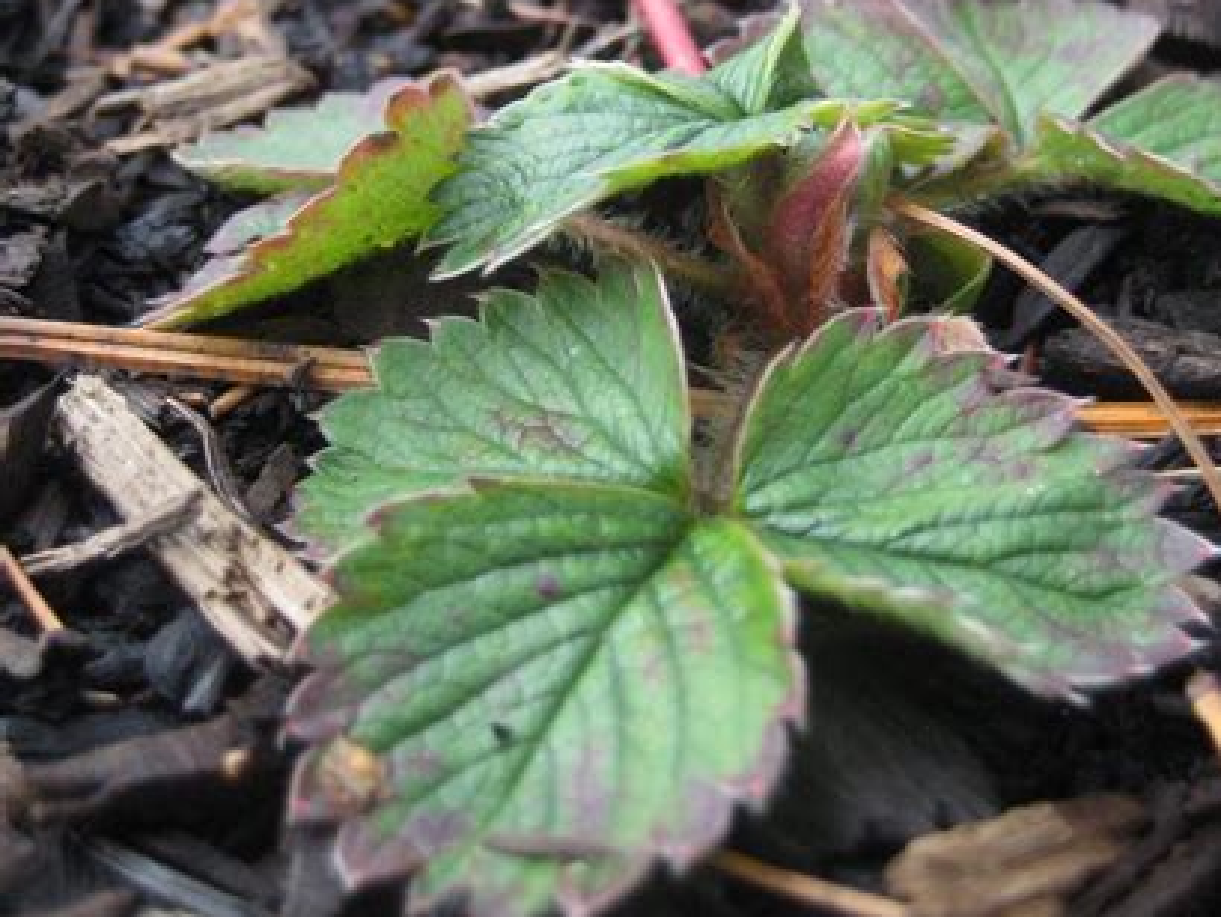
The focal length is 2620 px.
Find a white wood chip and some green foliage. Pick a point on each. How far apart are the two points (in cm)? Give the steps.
White wood chip: at (203, 531), depth ≈ 25.0 cm
Green foliage: at (832, 462), depth ≈ 24.1 cm
Gap in the image plane ≈ 6.0 cm
Depth gap = 25.0 − 24.1 = 0.9 cm
Distance = √(gap in the image plane² + depth gap²) = √(6.0² + 0.9²) = 6.1 cm
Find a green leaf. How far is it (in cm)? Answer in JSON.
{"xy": [543, 695], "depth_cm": 22.3}
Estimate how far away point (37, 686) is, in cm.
24.1
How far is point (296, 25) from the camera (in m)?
0.330
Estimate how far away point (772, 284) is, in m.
0.263
